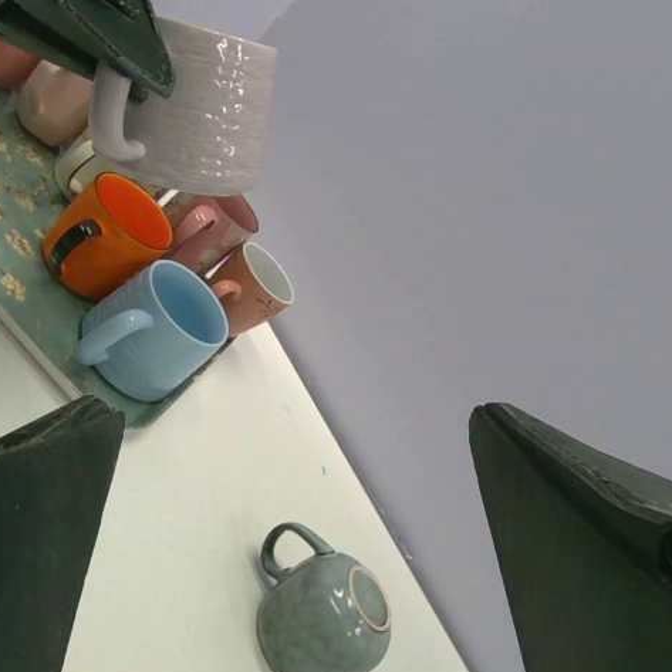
On a mirror-reversed display of this view, which side of the handle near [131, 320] would the grey mug show up on, left or right? Format: JSON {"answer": "left"}
Suppose someone at the camera is told the handle is leftward of the grey mug. Were they told the truth? Format: JSON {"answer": "yes"}
If the robot collected items in top-down order as shown in the photo, which of the handle or the grey mug would be collected earlier? Format: JSON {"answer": "the handle"}
